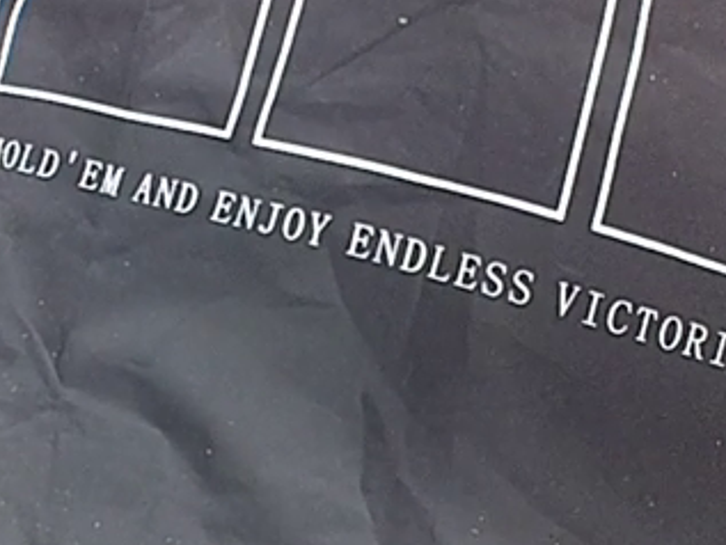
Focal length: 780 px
Prompt: How far away does point (253, 232) sit from the point where this was shot?
(A) 17.3 cm (B) 10.6 cm (C) 6.5 cm
Response: (A)

Prompt: Find the depth of point (495, 525).
(A) 15.7 cm (B) 22.2 cm
Response: (A)

Prompt: depth from camera for point (90, 182)
(A) 10.4 cm (B) 5.9 cm (C) 18.2 cm (D) 31.8 cm
Response: (C)

